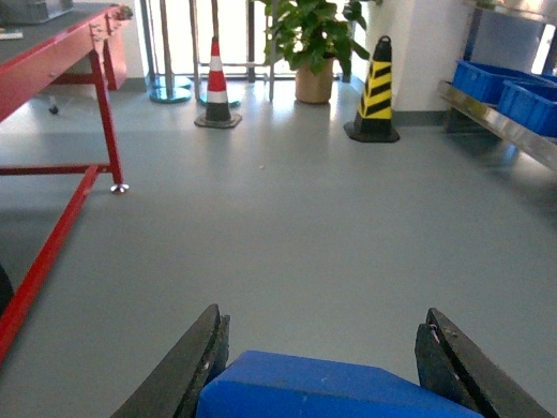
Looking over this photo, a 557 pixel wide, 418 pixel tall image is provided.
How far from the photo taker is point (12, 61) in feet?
3.719

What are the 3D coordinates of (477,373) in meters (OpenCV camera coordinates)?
(0.033, 0.028, 0.071)

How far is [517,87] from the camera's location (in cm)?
217.8

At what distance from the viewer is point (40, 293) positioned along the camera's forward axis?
155.0cm

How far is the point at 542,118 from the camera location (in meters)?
2.017

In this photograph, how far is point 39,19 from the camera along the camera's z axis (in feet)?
5.239

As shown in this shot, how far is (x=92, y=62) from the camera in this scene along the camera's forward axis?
1.839 meters

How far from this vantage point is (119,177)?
7.093 ft

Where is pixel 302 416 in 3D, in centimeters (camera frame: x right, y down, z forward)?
(0.4, 3.1, 6.5)

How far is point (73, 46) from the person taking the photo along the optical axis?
1.546 meters

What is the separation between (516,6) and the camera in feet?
6.889

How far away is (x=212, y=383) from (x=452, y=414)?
4.1 cm

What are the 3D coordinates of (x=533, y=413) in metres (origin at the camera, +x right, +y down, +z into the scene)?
(0.039, 0.032, 0.065)

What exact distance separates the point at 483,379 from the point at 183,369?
0.159 feet
